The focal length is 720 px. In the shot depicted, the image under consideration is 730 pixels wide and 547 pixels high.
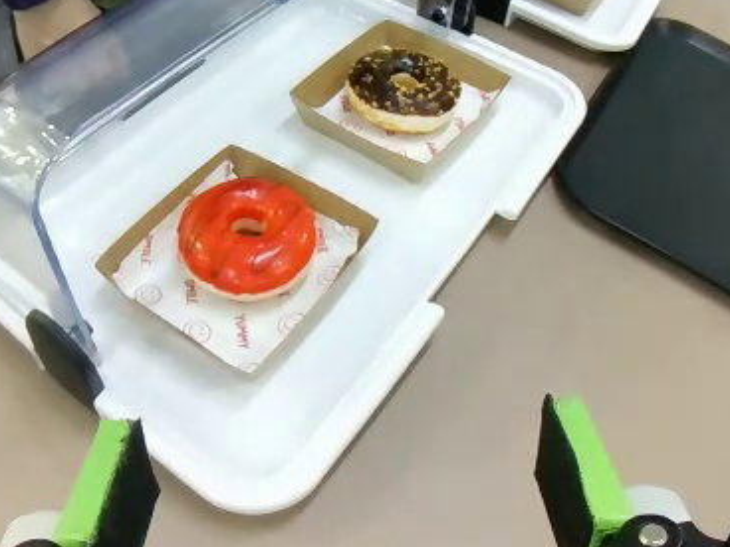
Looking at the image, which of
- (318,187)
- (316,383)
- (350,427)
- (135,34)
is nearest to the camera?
(135,34)

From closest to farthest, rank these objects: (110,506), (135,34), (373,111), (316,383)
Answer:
(110,506) < (135,34) < (316,383) < (373,111)

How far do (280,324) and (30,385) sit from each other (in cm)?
16.6

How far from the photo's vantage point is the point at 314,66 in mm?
616

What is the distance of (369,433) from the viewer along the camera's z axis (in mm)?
428

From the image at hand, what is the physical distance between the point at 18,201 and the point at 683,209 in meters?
0.499

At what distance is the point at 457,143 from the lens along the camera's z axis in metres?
0.560

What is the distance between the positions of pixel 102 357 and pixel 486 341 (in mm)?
249

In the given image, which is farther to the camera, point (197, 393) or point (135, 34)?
point (197, 393)

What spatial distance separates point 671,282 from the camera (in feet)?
1.689

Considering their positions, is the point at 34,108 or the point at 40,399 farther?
the point at 40,399

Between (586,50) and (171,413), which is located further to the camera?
(586,50)

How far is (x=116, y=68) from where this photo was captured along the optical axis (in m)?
0.344

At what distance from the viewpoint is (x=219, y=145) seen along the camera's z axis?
54.8cm

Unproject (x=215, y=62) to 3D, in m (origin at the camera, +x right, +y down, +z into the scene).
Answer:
(-0.130, -0.185, 0.603)

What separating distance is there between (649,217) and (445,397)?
0.243 m

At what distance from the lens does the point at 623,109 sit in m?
0.630

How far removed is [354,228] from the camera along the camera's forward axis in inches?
19.26

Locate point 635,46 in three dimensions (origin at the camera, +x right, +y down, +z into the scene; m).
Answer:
(0.289, -0.231, 0.693)

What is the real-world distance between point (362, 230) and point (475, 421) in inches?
5.84

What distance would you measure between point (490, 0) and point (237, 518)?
20.62 inches

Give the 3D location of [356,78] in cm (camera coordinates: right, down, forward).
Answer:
(-0.6, -15.7, 56.6)

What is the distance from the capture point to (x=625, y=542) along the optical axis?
0.101m
